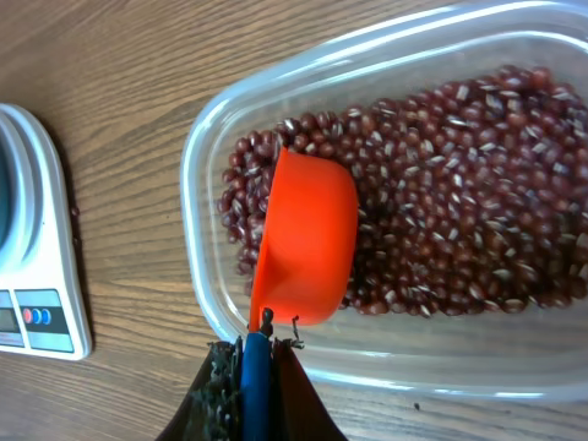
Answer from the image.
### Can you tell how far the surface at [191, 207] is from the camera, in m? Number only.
0.166

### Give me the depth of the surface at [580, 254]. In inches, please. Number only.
5.7

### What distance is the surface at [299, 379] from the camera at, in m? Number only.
0.073

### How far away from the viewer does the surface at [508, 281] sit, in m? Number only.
0.157

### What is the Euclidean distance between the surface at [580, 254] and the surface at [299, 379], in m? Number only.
0.123

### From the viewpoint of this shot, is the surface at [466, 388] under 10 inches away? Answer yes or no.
Yes

